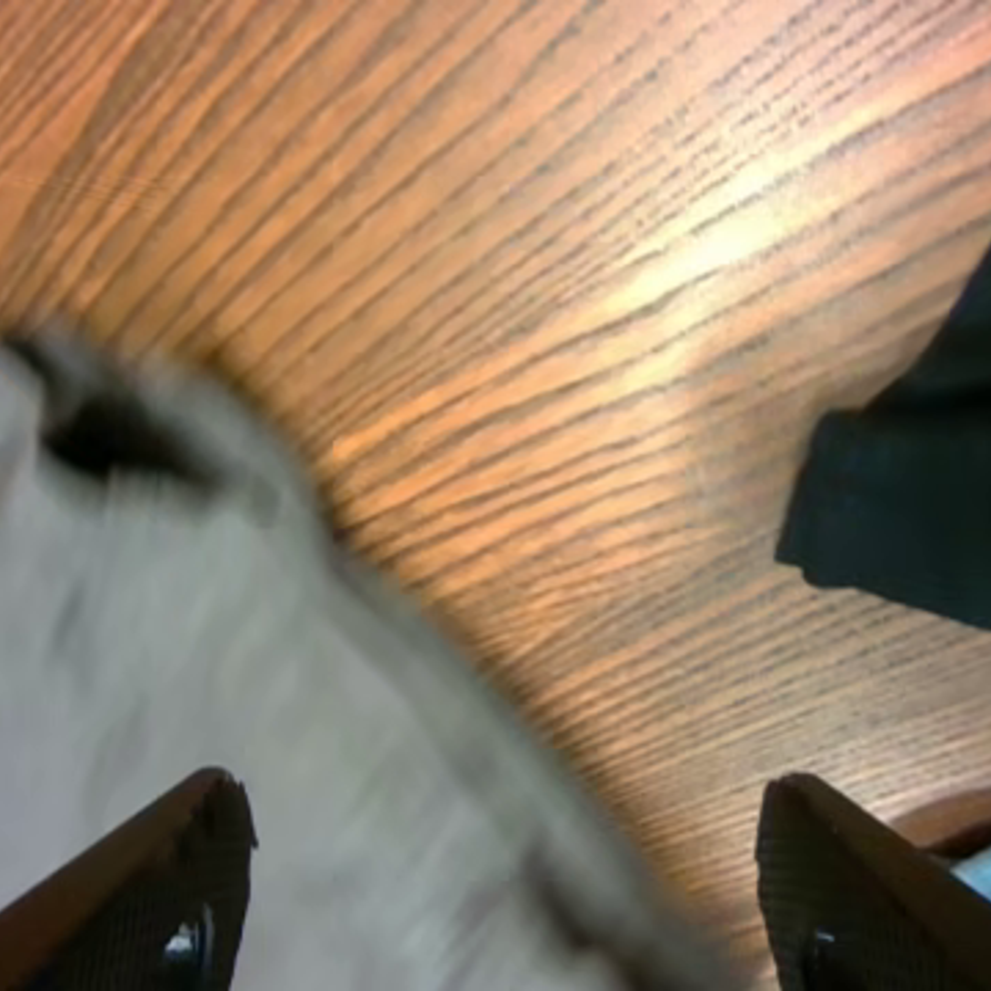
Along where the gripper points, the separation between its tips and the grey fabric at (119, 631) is 17.5 cm.
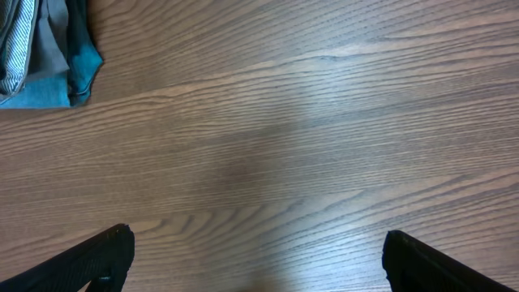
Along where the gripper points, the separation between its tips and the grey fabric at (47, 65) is 19.7 cm.
